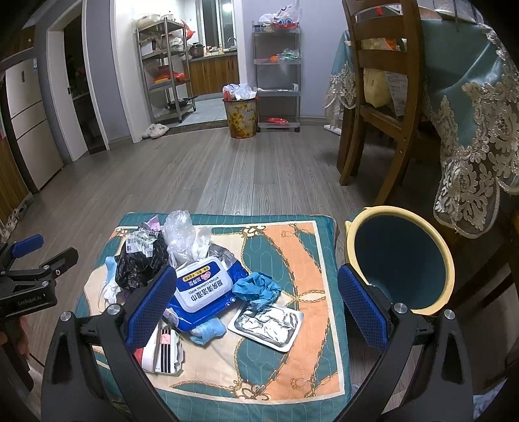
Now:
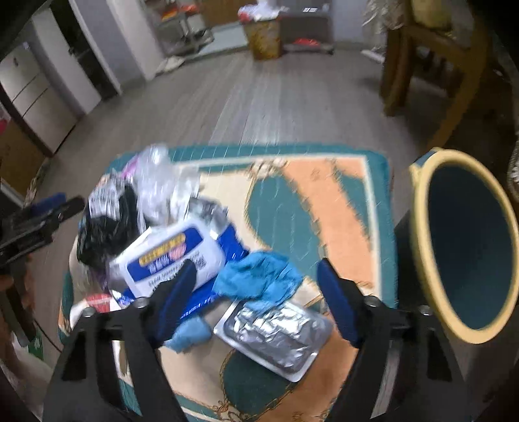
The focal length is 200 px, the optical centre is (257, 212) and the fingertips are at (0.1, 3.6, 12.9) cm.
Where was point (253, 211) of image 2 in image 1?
[246, 256]
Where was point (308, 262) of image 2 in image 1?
[283, 282]
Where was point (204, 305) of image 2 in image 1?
[221, 309]
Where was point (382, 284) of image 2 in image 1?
[330, 290]
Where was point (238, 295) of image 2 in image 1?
[247, 293]
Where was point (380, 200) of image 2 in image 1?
[325, 245]
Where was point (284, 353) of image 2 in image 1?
[276, 334]
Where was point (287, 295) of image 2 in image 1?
[273, 298]
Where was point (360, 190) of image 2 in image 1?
[313, 241]
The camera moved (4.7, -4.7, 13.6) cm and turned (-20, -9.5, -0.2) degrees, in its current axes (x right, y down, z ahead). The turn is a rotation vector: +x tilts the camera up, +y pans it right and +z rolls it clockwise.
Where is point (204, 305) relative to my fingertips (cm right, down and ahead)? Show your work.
Match in image 1: (221, 309)
Lens distortion: large, but it has little effect on this depth
Without the rotation = (221, 309) rotated by (20, 9.5, 0.2) degrees = (256, 232)
Parallax in y = 232 − 305 = -73 px
Pixels from centre = 232 − 212 = 20 px
Depth = (focal length × move down − pixels from centre × move ahead) ÷ parallax = (200 × (-4.7) − 20 × 13.6) ÷ (-73) = (-940 − 272) ÷ (-73) = -1212 ÷ (-73) = 16.6 cm
Right of the camera ≈ -4.8 cm
Down from the camera ≈ 8.6 cm
Offset = (right, down, depth) − fingertips = (-4.8, 8.6, 16.6) − (0.1, 3.6, 12.9) = (-4.9, 5.0, 3.7) cm
Between the fingers? no
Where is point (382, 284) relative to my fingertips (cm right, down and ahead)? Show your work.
Match in image 1: (330, 290)
Lens distortion: large, but it has little effect on this depth
Without the rotation = (330, 290) rotated by (20, 9.5, 0.2) degrees = (363, 220)
Parallax in y = 220 − 284 = -64 px
Pixels from centre = 220 − 212 = 8 px
Depth = (focal length × move down − pixels from centre × move ahead) ÷ parallax = (200 × (-4.7) − 8 × 13.6) ÷ (-64) = (-940 − 108.8) ÷ (-64) = -1048.8 ÷ (-64) = 16.4 cm
Right of the camera ≈ 12.8 cm
Down from the camera ≈ 7.3 cm
Offset = (right, down, depth) − fingertips = (12.8, 7.3, 16.4) − (0.1, 3.6, 12.9) = (12.7, 3.7, 3.5) cm
Between the fingers? no
